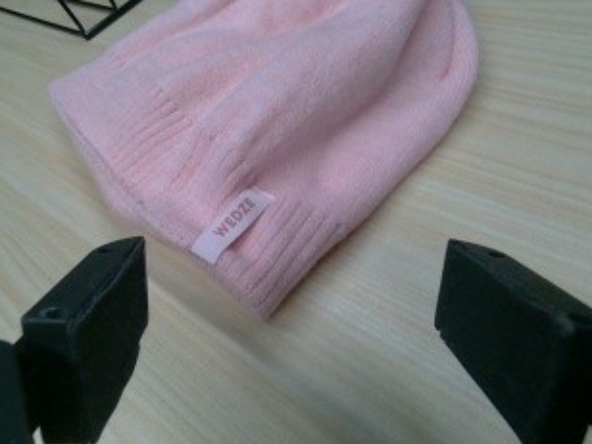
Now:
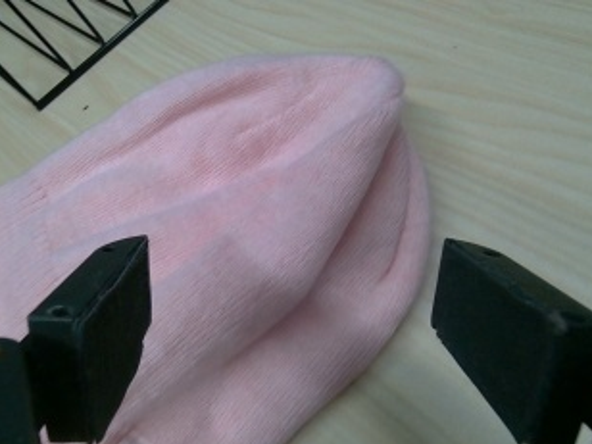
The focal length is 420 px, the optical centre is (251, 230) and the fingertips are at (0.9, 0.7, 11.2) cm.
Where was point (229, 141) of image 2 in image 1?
[294, 2]
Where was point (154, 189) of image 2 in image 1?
[232, 40]
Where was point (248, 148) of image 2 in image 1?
[311, 7]
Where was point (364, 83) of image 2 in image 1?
out of view
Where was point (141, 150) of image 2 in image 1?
[212, 22]
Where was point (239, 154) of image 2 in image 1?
[303, 12]
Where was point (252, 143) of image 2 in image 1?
[314, 2]
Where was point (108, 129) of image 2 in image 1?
[180, 8]
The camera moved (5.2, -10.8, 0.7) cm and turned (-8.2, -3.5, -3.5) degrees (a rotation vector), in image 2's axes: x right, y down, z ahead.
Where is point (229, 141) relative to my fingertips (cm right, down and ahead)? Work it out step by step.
Same point in image 1: (294, 2)
Lens distortion: small
Corrected for the turn = (294, 2) rotated by (8.2, 3.5, 3.5) degrees = (343, -81)
Parallax in y = -81 - 141 = -222 px
Pixels from centre = -81 - 230 = -311 px
Depth = (focal length * move down - pixels from centre * move ahead) / parallax = (420 * (-10.8) - (-311) * 0.7) / (-222) = (-4536 - (-217.7)) / (-222) = -4318.3 / (-222) = 19.5 cm
Right of the camera = (x - centre x) * depth / focal length = (229 - 251) * 19.5 / 420 = -1.0 cm
Down from the camera = (y - centre y) * depth / focal length = (141 - 230) * 19.5 / 420 = -4.1 cm
From the fingertips = (right, down, depth) - fingertips = (-1.0, -4.1, 19.5) - (0.9, 0.7, 11.2) = (-1.9, -4.8, 8.3) cm
If I closed now, would that point be between the fingertips? no
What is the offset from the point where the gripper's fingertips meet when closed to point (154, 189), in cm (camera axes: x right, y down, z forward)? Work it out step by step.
Same point in image 1: (232, 40)
Lens distortion: small
Corrected for the turn = (232, 40) rotated by (8.2, 3.5, 3.5) degrees = (272, -38)
Parallax in y = -38 - 189 = -227 px
Pixels from centre = -38 - 230 = -268 px
Depth = (focal length * move down - pixels from centre * move ahead) / parallax = (420 * (-10.8) - (-268) * 0.7) / (-227) = (-4536 - (-187.6)) / (-227) = -4348.4 / (-227) = 19.2 cm
Right of the camera = (x - centre x) * depth / focal length = (154 - 251) * 19.2 / 420 = -4.4 cm
Down from the camera = (y - centre y) * depth / focal length = (189 - 230) * 19.2 / 420 = -1.9 cm
From the fingertips = (right, down, depth) - fingertips = (-4.4, -1.9, 19.2) - (0.9, 0.7, 11.2) = (-5.3, -2.6, 8.0) cm
If I closed now, would that point be between the fingertips? no
